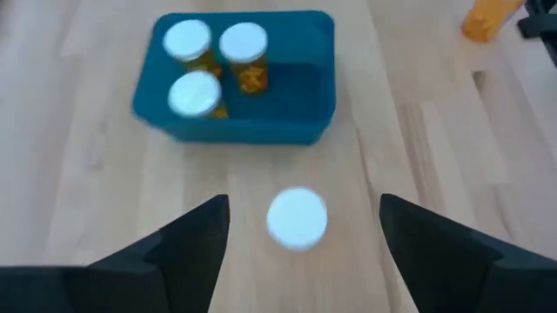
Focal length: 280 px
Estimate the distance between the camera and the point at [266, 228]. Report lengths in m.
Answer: 0.273 metres
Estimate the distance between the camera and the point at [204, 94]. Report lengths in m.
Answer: 0.251 metres
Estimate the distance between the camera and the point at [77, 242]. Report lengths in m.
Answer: 0.282 metres
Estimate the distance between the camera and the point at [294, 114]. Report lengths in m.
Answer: 0.313 metres
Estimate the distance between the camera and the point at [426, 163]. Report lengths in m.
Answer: 0.284 metres
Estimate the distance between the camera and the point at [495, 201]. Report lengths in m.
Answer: 0.266 metres
